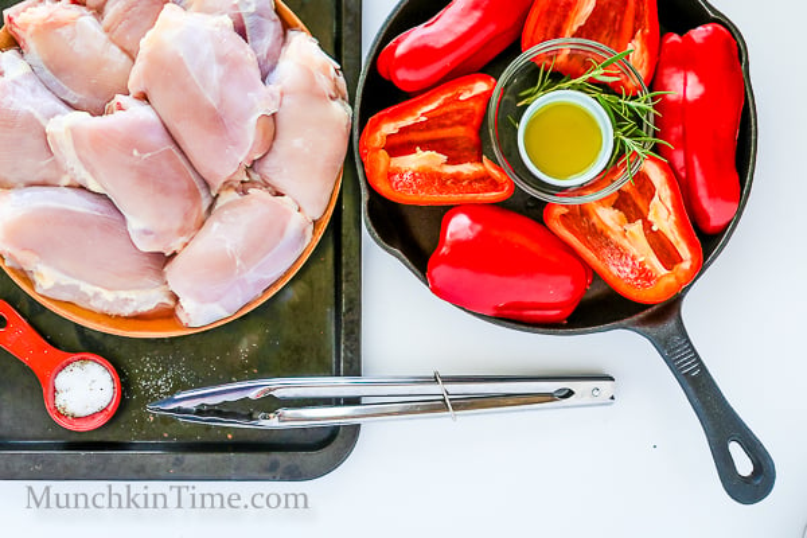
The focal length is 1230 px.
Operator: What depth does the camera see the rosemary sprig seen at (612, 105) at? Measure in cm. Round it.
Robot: Roughly 76 centimeters
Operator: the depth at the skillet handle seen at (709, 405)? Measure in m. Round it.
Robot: Roughly 0.78 meters
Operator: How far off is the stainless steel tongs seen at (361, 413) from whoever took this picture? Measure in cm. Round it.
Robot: Roughly 81 centimeters
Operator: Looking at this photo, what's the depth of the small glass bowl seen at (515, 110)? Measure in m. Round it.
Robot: Roughly 0.78 meters
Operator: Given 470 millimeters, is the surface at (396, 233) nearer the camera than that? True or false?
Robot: False
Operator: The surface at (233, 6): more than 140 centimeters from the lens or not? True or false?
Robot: False
